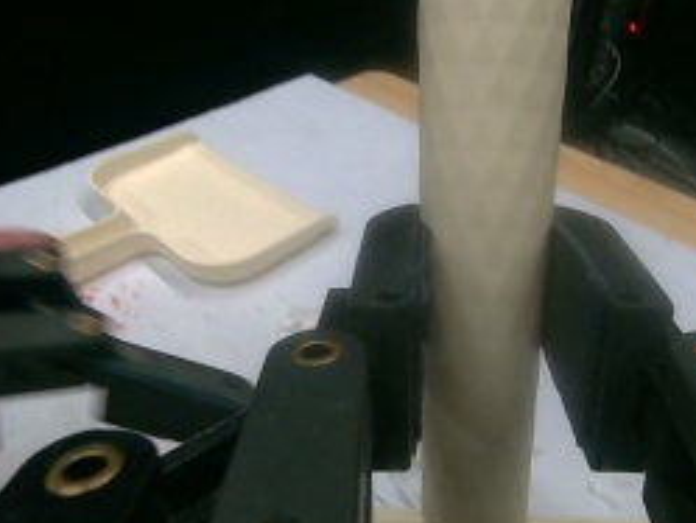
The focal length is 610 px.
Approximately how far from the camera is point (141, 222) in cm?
44.4

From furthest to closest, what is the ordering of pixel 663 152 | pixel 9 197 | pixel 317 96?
pixel 663 152 > pixel 317 96 > pixel 9 197

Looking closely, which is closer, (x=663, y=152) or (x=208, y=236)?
(x=208, y=236)

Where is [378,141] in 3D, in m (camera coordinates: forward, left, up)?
(0.534, -0.028, 0.106)

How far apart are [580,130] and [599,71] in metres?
0.202

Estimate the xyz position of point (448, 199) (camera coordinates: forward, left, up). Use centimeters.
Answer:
(8.9, -1.5, 0.9)

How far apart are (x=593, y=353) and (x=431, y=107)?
4.2 centimetres

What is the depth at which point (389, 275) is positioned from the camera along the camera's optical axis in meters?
0.083

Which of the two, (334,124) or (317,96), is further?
(317,96)

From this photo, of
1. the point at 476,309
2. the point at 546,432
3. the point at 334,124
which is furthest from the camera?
the point at 334,124

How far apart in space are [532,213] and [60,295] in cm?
11.9

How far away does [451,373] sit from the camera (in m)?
0.097

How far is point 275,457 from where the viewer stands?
0.193 feet

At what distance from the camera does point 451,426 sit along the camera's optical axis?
0.333 feet

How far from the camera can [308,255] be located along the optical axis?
41.5cm

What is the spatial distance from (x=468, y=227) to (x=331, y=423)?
0.039m

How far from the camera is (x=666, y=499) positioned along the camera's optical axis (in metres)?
0.069

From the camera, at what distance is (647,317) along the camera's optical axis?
0.070m

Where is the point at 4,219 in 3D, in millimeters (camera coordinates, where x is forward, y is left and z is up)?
(450, 232, 29)

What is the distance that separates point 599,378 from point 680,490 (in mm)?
15

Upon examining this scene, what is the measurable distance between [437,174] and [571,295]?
0.086ft

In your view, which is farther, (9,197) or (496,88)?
(9,197)

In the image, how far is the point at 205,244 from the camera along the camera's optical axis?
0.423 meters
